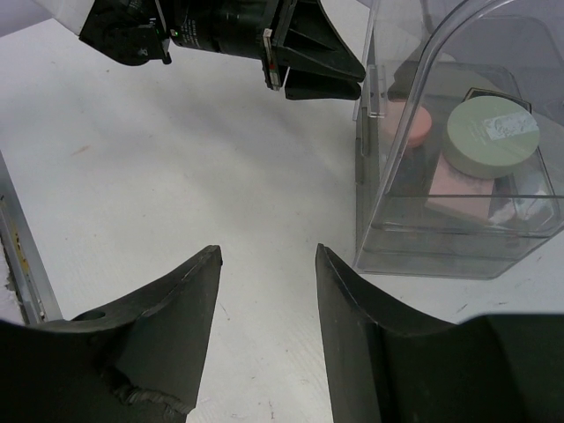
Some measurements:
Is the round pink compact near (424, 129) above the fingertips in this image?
Yes.
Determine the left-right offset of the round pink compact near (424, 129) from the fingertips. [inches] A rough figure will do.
That's 6 inches to the right.
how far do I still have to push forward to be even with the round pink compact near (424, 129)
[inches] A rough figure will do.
Approximately 8 inches.
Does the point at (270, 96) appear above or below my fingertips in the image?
The point at (270, 96) appears above the fingertips in the image.
